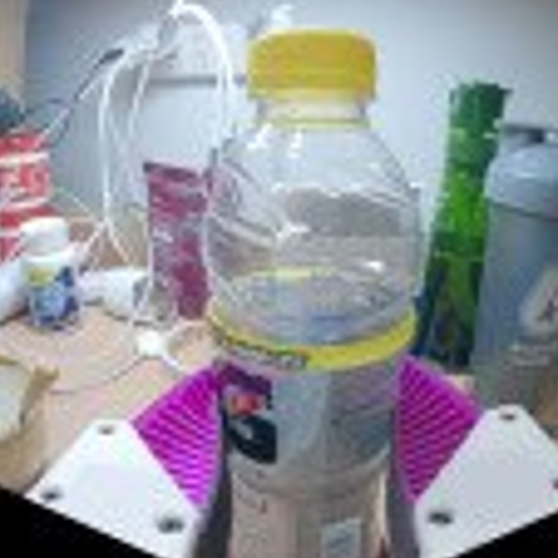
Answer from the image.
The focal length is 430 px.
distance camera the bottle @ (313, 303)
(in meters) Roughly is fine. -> 0.09
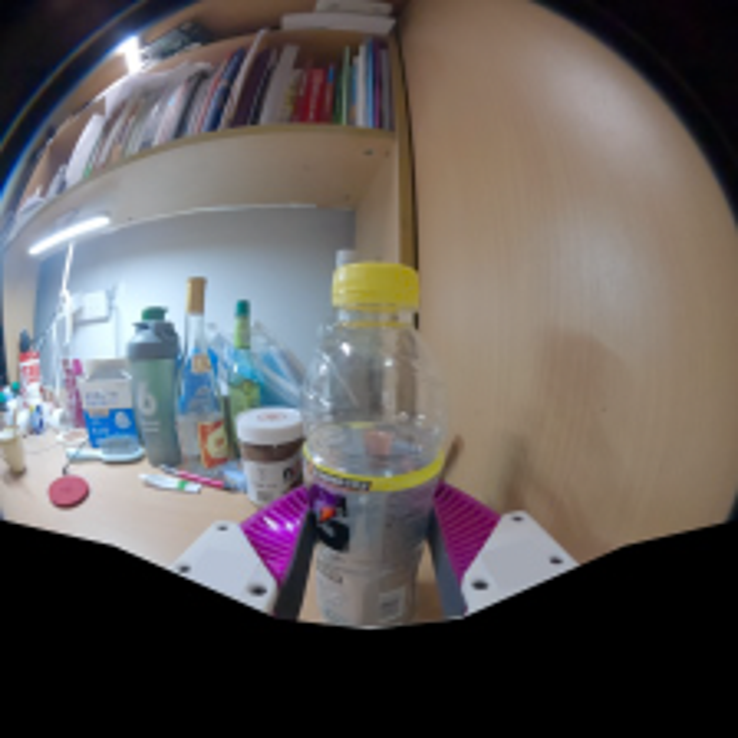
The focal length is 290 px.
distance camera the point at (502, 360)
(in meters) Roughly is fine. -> 0.20
